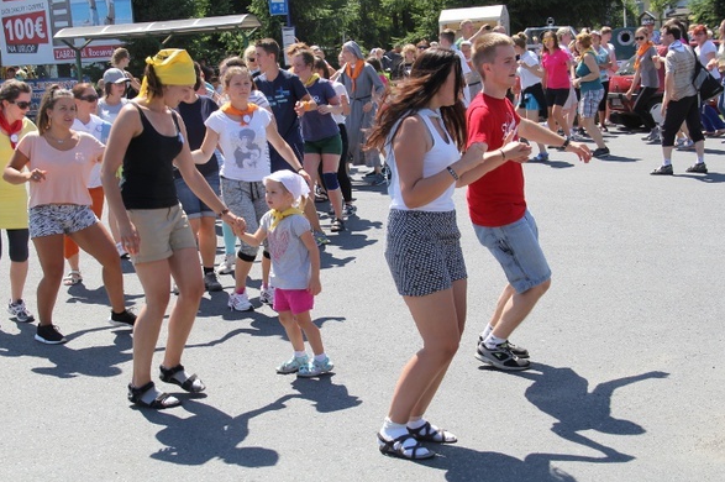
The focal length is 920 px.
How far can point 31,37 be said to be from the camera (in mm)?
32271

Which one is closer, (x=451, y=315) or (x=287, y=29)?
(x=451, y=315)

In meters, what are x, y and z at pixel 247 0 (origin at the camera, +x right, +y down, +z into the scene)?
(-5.25, -10.98, 41.95)

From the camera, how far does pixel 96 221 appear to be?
6591mm

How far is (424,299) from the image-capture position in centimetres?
427

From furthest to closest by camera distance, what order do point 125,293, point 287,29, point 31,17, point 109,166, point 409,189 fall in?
point 31,17 > point 287,29 > point 125,293 > point 109,166 > point 409,189

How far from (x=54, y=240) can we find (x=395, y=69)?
50.7ft

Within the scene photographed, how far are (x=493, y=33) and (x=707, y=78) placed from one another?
9.44 meters

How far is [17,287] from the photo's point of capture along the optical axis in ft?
23.3

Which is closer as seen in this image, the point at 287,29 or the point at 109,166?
the point at 109,166

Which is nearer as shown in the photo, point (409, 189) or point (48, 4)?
point (409, 189)

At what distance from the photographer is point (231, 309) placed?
7.28m

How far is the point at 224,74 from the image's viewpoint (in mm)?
7324

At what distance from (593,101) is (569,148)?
10.4m

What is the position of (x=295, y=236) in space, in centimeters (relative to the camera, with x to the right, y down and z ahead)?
(-41, -3, 563)

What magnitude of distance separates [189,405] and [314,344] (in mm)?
838

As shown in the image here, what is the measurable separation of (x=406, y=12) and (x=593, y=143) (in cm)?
4007

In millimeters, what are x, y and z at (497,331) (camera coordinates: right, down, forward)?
(812, 548, 5587)

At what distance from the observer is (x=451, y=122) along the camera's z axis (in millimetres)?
4469

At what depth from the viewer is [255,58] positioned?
9.29 meters

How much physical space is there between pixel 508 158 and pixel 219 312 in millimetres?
3710

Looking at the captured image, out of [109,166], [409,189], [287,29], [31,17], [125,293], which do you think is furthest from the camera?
[31,17]

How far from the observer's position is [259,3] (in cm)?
3820
